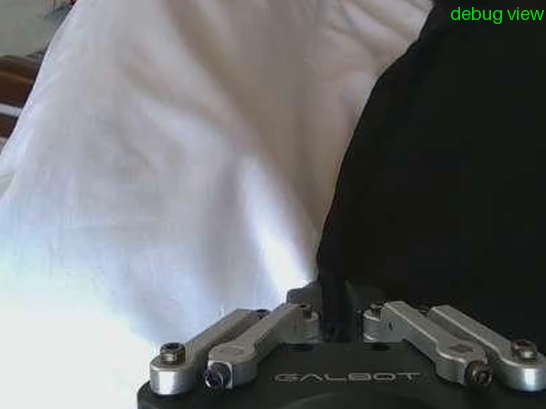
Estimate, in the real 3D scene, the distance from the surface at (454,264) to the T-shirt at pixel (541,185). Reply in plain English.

Roughly 10.4 centimeters.

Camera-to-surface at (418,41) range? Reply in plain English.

Around 39.6 centimeters.

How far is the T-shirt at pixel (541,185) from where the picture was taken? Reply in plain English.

The T-shirt at pixel (541,185) sits about 33.0 centimeters away.

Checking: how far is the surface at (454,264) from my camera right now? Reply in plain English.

I'd say 27.6 centimeters.

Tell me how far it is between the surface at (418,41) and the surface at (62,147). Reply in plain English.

Best guess: 28.3 centimeters.

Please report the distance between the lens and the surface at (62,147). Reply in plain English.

Looks like 22.6 centimeters.

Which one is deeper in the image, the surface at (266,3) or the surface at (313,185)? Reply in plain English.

It would be the surface at (266,3).

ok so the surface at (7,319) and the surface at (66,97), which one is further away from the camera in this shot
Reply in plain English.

The surface at (66,97).

